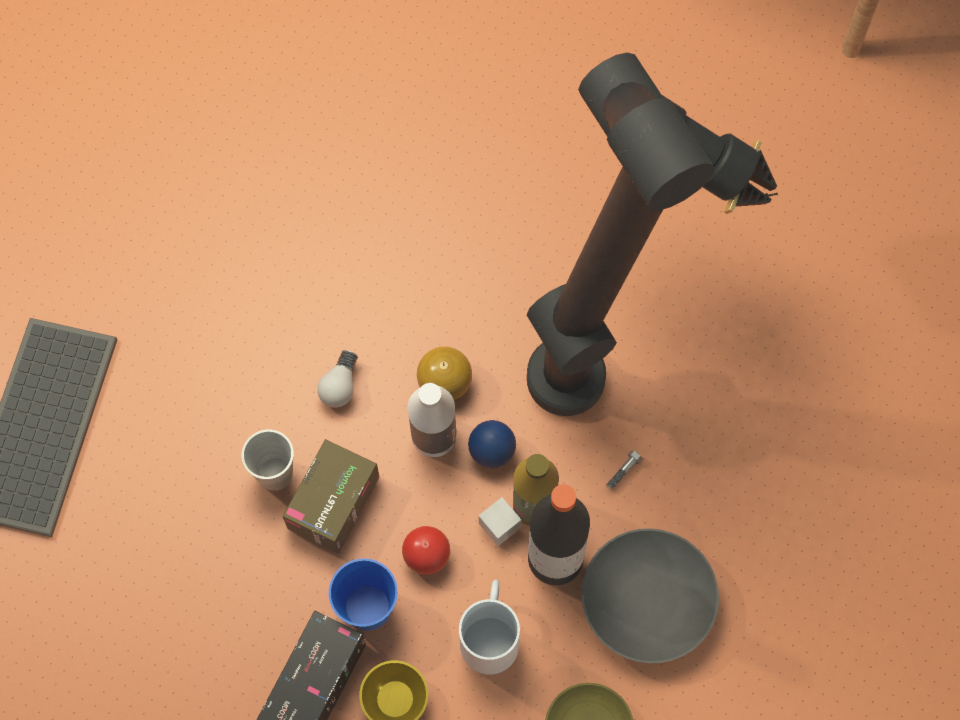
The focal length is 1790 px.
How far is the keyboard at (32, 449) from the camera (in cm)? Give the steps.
Real size ≈ 30.0 cm
Edge pixels: (7, 526), (73, 327)
Apparent size = √((73 - 7)² + (526 - 327)²) = 210 px
Distance = focal length · real size / apparent size = 1790 · 30.0 / 210 = 255.7 cm
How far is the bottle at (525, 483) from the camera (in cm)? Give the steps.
Real size ≈ 4.7 cm
Edge pixels: (514, 475), (543, 496)
Apparent size = √((543 - 514)² + (496 - 475)²) = 36 px
Distance = focal length · real size / apparent size = 1790 · 4.7 / 36 = 233.7 cm
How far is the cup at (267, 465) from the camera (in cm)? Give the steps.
Real size ≈ 7.9 cm
Edge pixels: (267, 430), (267, 488)
Apparent size = 488 - 430 = 58 px
Distance = focal length · real size / apparent size = 1790 · 7.9 / 58 = 243.8 cm
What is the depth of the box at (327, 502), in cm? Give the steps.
Real size ≈ 13.1 cm
Edge pixels: (308, 538), (354, 453)
Apparent size = √((354 - 308)² + (538 - 453)²) = 97 px
Distance = focal length · real size / apparent size = 1790 · 13.1 / 97 = 241.7 cm
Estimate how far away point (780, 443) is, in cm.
251.0
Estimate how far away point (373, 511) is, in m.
2.480
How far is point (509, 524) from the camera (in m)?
2.428
